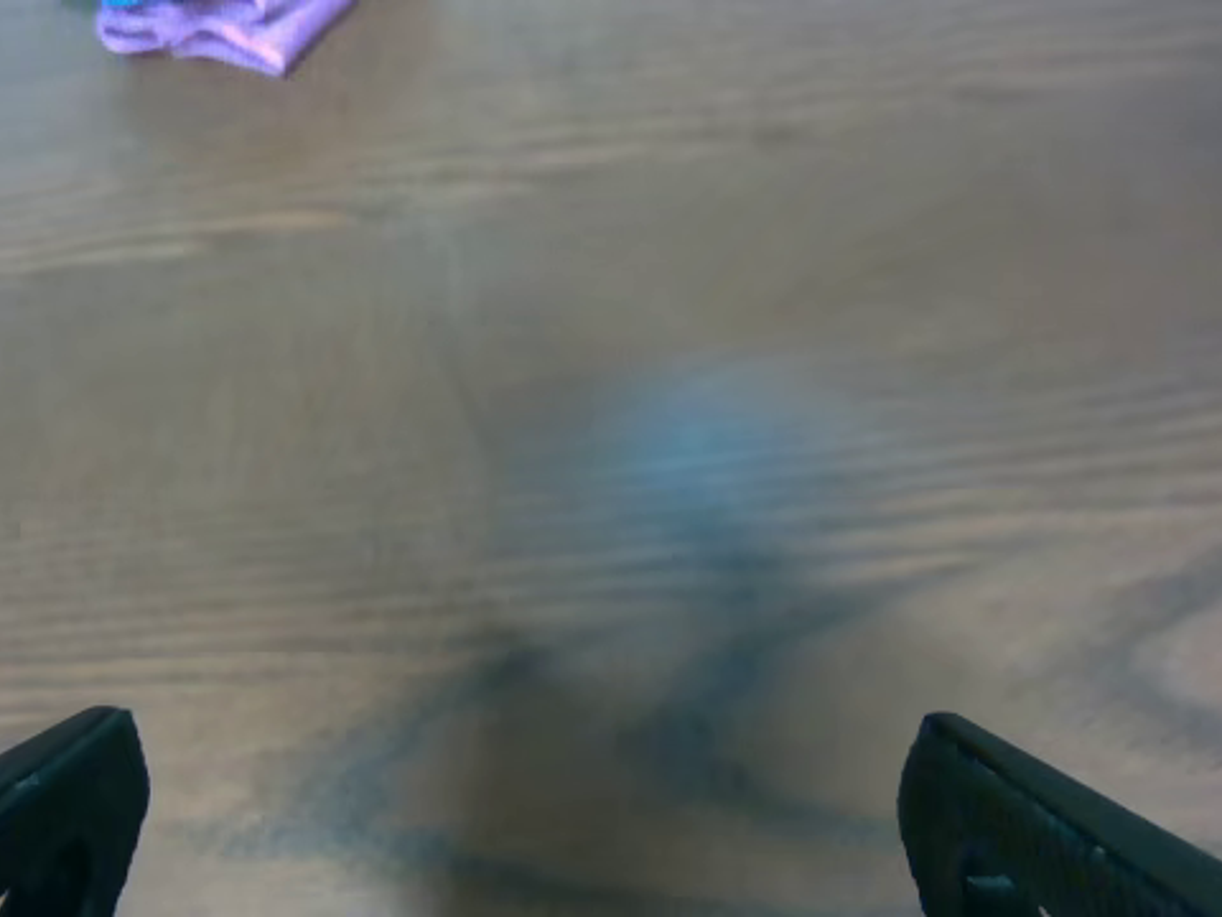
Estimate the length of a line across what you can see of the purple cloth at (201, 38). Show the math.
True span: about 11.0 cm
Endpoints: (100, 38), (319, 38)
Span in the image = 319 - 100 = 219 px
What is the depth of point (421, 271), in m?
0.310
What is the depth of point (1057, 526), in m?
0.233
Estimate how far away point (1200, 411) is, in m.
0.245
